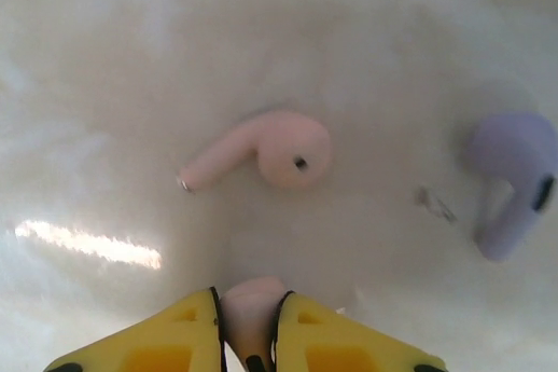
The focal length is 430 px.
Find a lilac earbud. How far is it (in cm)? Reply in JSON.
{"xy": [516, 178], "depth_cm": 8.4}
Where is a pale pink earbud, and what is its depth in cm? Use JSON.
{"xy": [250, 326], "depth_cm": 8.4}
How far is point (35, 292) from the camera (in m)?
0.103
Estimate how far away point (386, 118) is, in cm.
9.1
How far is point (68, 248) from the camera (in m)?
0.100
